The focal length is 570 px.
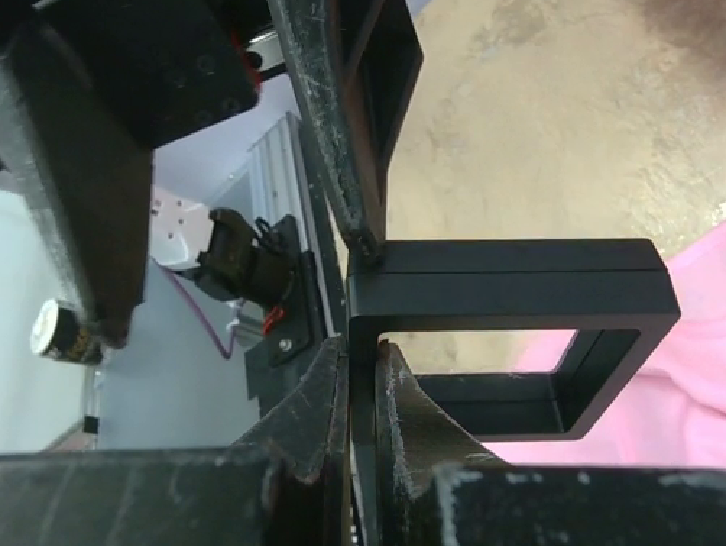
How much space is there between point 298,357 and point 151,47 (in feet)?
1.643

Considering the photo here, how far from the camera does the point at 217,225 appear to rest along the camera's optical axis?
590mm

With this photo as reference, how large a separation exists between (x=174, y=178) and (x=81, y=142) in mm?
820

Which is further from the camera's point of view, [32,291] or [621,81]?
[32,291]

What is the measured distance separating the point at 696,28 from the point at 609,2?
0.095 meters

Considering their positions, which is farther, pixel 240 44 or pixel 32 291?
pixel 32 291

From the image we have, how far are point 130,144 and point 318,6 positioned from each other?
8.1 centimetres

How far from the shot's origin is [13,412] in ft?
7.227

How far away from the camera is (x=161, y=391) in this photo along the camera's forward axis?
2.712ft

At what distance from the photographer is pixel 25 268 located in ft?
8.153

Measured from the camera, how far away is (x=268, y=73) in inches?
7.22

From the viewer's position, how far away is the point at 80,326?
0.958 metres

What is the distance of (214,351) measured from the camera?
30.06 inches

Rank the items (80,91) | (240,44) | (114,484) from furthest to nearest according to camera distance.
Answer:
(240,44)
(80,91)
(114,484)

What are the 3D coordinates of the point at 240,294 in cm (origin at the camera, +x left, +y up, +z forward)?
(13.8, -2.5, 64.4)

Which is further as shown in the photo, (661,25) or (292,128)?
(292,128)

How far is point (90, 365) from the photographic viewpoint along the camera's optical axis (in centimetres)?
100.9

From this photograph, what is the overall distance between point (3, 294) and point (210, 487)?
2791 mm

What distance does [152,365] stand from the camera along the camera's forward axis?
2.865 feet

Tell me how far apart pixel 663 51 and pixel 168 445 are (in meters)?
0.723

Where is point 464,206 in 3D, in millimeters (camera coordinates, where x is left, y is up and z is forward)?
(-99, 65, 556)

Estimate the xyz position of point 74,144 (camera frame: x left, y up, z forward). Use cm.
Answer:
(6.9, 3.1, 13.7)

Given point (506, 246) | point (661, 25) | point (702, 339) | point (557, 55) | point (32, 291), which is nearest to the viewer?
point (506, 246)
